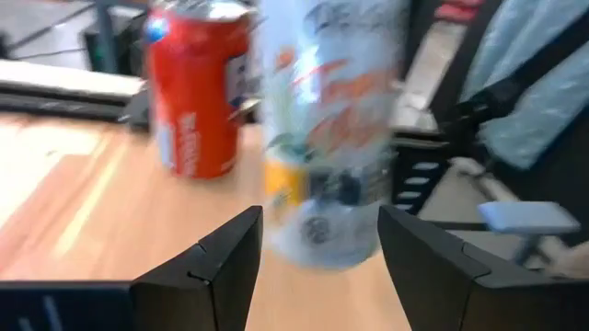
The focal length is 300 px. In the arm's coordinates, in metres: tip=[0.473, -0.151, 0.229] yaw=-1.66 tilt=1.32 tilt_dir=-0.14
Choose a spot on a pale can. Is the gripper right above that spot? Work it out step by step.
Pale can: pixel (332, 138)
Going straight down, the gripper lands at: (310, 261)
Offset right in the image ~ -0.002 m
Offset up in the image ~ 0.017 m
Image right, in the arm's axes = (cos(yaw), sin(yaw)) = (cos(-1.66), sin(-1.66)) = (-0.089, -0.996)
Image up, in the arm's axes = (-sin(yaw), cos(yaw)) = (0.996, -0.089)
Move = offset right * image right + offset up * image up = -0.002 * (-0.089, -0.996) + 0.017 * (0.996, -0.089) = (0.017, 0.000) m
Target = tip + move = (0.473, -0.151) + (0.017, 0.000) = (0.490, -0.151) m
Distance to move = sqrt(0.017**2 + 0.000**2) = 0.017 m
Lined up (within 0.02 m)? 0.017 < 0.02, so yes
